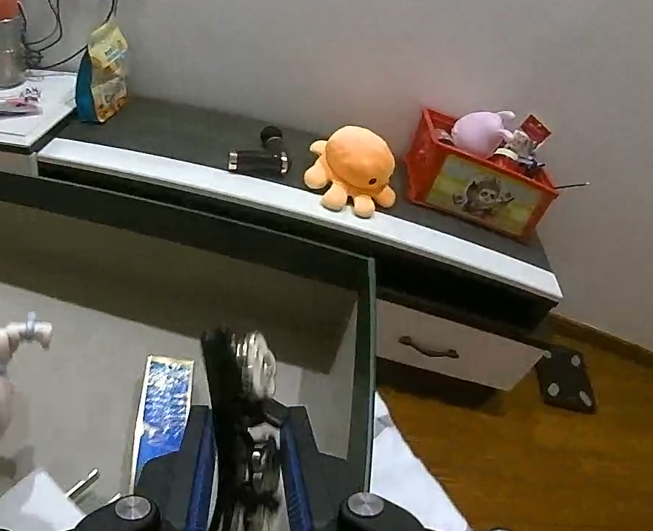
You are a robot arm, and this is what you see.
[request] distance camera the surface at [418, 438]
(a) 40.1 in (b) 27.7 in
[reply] (a)
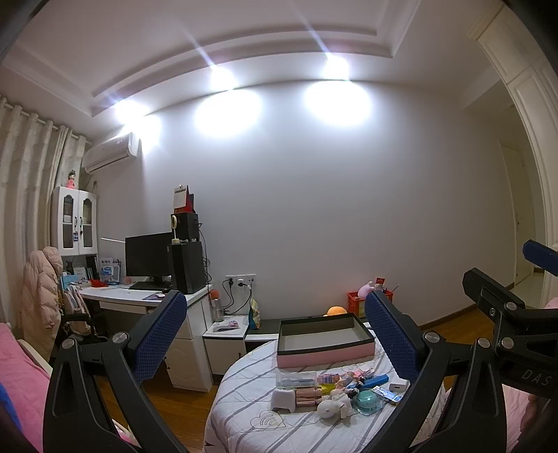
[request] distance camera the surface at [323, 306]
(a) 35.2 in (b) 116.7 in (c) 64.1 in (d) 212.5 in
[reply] (c)
